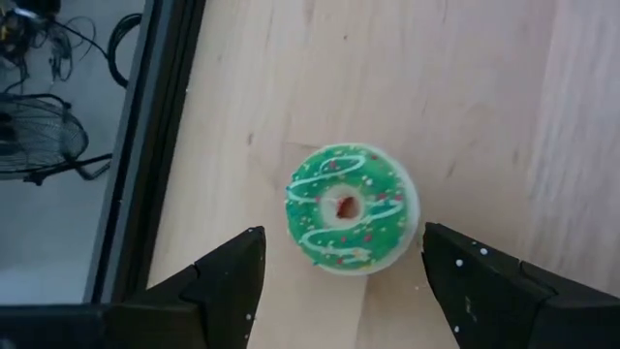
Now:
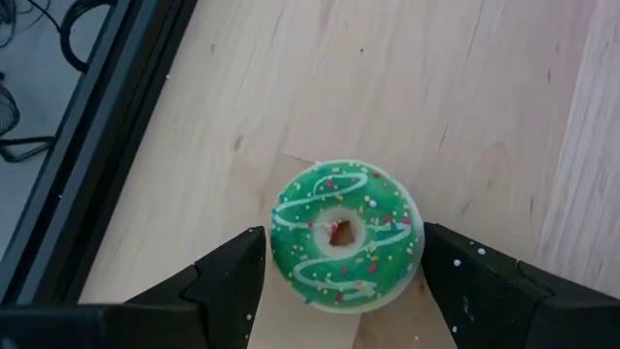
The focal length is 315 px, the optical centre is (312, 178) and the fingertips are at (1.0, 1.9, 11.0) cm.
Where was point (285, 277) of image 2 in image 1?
[296, 243]
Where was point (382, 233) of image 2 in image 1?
[376, 208]
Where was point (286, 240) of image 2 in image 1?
[296, 213]
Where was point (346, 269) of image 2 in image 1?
[345, 238]
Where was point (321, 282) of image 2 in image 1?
[324, 248]
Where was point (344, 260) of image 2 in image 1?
[344, 230]
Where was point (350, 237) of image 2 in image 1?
[354, 211]
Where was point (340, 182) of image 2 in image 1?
[342, 164]
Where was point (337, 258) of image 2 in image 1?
[339, 228]
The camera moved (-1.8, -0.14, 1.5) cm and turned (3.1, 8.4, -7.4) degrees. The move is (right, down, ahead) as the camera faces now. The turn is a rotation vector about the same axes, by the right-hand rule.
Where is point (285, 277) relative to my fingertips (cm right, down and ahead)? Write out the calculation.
Same point in image 1: (296, 243)
Lens distortion: small
Without the rotation = (296, 243) rotated by (-3.1, -8.4, 7.4) degrees = (239, 257)
Disparity in x = 239 - 285 = -46 px
Pixels from centre = 239 - 312 = -73 px
Depth = (focal length * move right - pixels from centre * move ahead) / disparity = (315 * (-1.8) - (-73) * 1.5) / (-46) = (-567 - (-109.5)) / (-46) = -457.5 / (-46) = 9.9 cm
Right of the camera = (x - centre x) * depth / focal length = (285 - 312) * 9.9 / 315 = -0.8 cm
Down from the camera = (y - centre y) * depth / focal length = (277 - 178) * 9.9 / 315 = 3.1 cm
Offset = (right, down, depth) - fingertips = (-0.8, 3.1, 9.9) - (1.0, 1.9, 11.0) = (-1.8, 1.2, -1.1) cm
Between the fingers? yes
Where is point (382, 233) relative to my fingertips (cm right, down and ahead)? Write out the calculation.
Same point in image 1: (376, 208)
Lens distortion: small
Without the rotation = (376, 208) rotated by (-3.1, -8.4, 7.4) degrees = (324, 230)
Disparity in x = 324 - 382 = -58 px
Pixels from centre = 324 - 312 = 12 px
Depth = (focal length * move right - pixels from centre * move ahead) / disparity = (315 * (-1.8) - 12 * 1.5) / (-58) = (-567 - 18) / (-58) = -585 / (-58) = 10.1 cm
Right of the camera = (x - centre x) * depth / focal length = (382 - 312) * 10.1 / 315 = 2.2 cm
Down from the camera = (y - centre y) * depth / focal length = (233 - 178) * 10.1 / 315 = 1.8 cm
Offset = (right, down, depth) - fingertips = (2.2, 1.8, 10.1) - (1.0, 1.9, 11.0) = (1.2, -0.1, -0.9) cm
Between the fingers? yes
